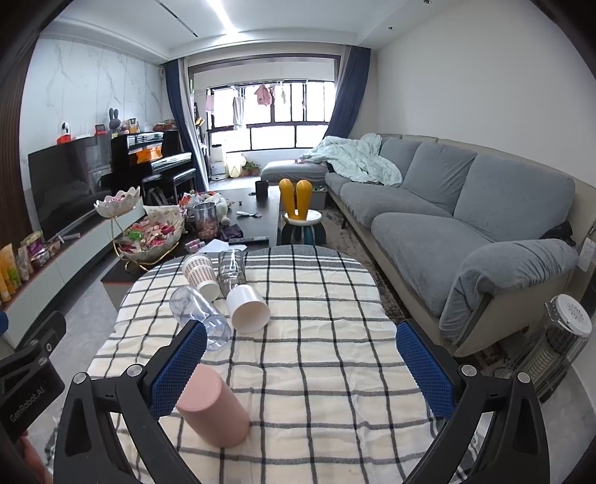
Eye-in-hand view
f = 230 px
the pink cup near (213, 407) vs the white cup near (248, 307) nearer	pink cup
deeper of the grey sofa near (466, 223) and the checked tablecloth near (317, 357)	grey sofa
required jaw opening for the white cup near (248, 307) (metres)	0.061
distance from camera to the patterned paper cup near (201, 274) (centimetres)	43.0
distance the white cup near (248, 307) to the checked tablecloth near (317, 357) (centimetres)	13.4
